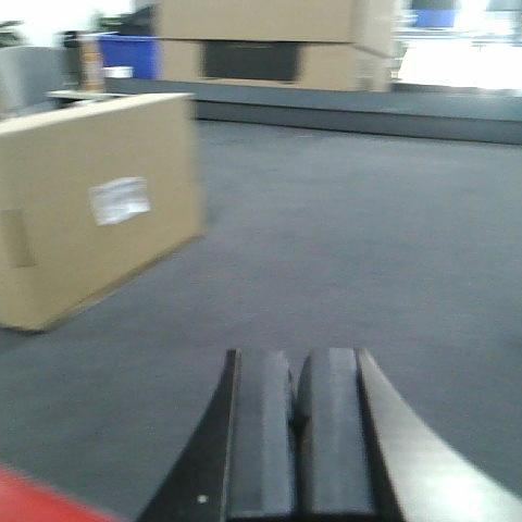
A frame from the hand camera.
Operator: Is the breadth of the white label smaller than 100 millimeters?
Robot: yes
